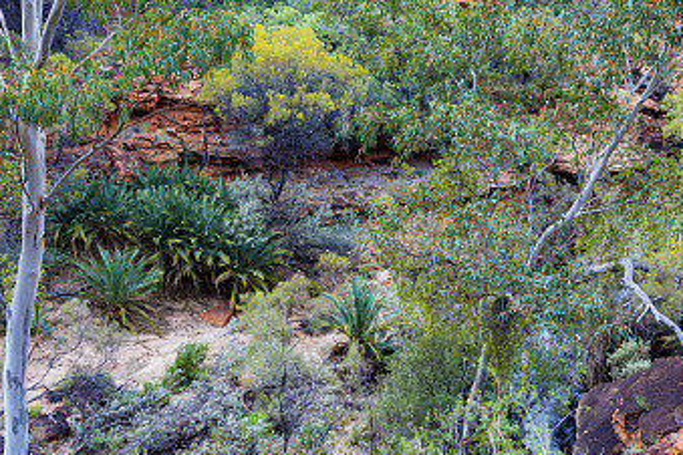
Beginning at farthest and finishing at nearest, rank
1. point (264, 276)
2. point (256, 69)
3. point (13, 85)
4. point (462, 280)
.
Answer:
point (256, 69)
point (264, 276)
point (462, 280)
point (13, 85)

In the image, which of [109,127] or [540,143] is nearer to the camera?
[540,143]

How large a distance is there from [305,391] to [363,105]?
8.25 metres

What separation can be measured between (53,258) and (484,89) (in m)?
7.40

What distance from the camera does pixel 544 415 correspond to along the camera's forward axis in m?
7.77

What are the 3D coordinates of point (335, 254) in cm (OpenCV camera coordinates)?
(-14, 48, 1195)

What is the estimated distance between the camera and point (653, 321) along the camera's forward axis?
342 inches

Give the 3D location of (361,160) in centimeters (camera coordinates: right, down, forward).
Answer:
(49, -179, 1605)

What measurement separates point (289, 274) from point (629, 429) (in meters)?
6.19

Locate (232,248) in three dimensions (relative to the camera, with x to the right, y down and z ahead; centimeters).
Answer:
(-190, 33, 1074)

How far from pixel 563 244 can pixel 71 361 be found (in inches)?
253

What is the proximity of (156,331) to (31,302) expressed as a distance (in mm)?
5187

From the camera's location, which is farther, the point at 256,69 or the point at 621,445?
the point at 256,69

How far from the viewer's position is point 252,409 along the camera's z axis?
24.3 feet

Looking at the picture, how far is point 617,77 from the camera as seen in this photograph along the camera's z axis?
660 centimetres

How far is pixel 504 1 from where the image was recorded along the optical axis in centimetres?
708

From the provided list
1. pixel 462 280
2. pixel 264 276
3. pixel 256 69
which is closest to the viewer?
pixel 462 280

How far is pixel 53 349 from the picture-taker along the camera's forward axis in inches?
337

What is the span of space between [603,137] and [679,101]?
7883 mm

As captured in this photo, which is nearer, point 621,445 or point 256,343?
point 621,445

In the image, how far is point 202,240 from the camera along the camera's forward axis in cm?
1068

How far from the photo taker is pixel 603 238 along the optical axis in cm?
708

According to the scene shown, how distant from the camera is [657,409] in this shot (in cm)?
704
